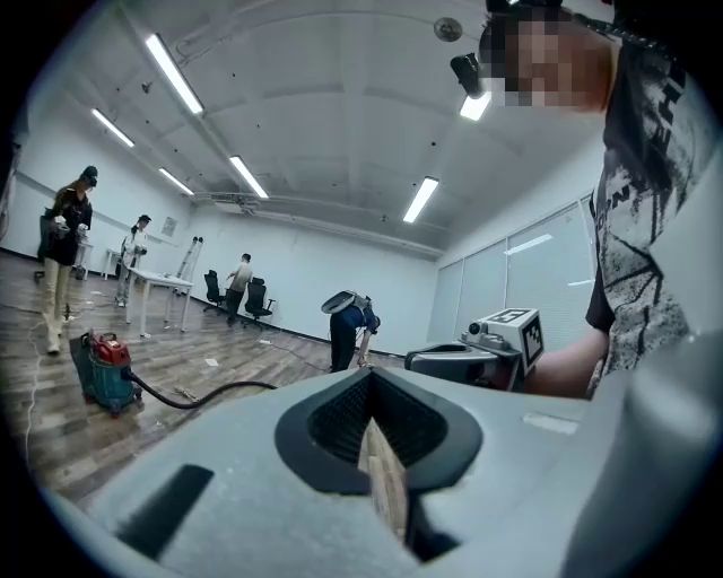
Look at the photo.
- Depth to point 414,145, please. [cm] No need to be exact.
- 222 cm
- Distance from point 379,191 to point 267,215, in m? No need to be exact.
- 2.77 m
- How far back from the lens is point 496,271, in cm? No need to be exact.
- 206 cm
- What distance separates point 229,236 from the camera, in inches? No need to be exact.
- 154 in
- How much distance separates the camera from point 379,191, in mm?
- 3514 mm
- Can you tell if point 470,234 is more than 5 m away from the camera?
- No
